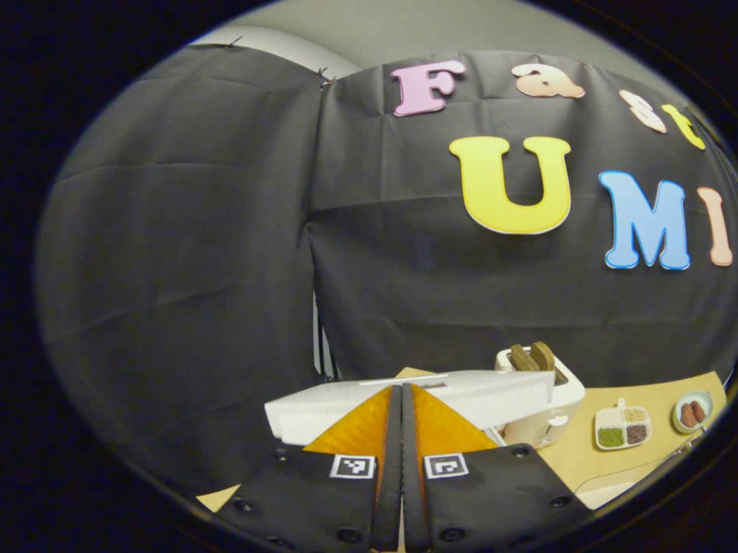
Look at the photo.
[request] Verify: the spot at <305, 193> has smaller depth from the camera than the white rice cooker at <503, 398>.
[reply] no
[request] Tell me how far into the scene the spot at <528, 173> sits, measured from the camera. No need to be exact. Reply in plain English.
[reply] Roughly 508 millimetres.
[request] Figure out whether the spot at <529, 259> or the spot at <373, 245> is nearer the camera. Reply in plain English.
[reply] The spot at <529, 259>, I think.
